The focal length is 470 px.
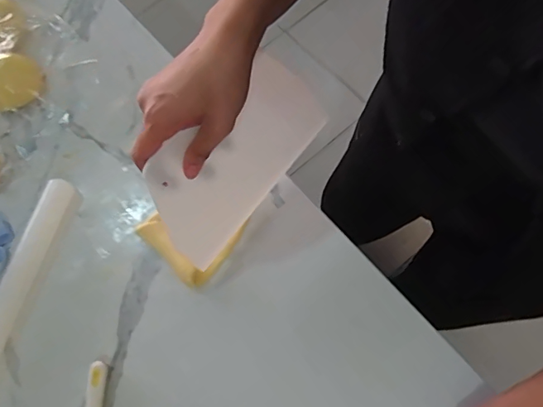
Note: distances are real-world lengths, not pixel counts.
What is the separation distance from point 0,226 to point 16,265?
6.3 cm

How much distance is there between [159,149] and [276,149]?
0.133m

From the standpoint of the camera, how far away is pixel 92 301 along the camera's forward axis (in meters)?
0.461

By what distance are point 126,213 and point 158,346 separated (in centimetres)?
14.4

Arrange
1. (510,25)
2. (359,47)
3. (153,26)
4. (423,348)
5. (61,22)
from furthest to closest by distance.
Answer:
(153,26) → (359,47) → (61,22) → (423,348) → (510,25)

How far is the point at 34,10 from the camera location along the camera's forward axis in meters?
0.564

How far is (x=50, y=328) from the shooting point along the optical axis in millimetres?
444

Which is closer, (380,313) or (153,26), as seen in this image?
(380,313)

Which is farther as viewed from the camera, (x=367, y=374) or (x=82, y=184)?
(x=82, y=184)

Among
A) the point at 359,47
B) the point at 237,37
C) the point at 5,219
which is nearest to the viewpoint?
the point at 237,37

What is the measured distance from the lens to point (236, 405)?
1.425ft

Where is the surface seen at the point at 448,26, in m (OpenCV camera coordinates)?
(0.095, -0.095, 0.250)

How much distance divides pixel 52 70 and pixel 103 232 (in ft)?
0.648

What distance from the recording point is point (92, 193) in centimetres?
49.5

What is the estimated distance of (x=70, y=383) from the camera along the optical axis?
42.9 centimetres

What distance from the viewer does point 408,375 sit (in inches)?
17.19

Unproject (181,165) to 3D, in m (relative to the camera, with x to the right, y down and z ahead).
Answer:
(-0.070, -0.030, 0.363)

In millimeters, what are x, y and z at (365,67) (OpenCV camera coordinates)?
(173, -251, 863)

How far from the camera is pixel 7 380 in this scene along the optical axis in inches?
16.79

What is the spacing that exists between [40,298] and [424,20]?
41.1cm

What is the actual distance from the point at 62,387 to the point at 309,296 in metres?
0.246

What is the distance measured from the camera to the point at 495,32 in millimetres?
230
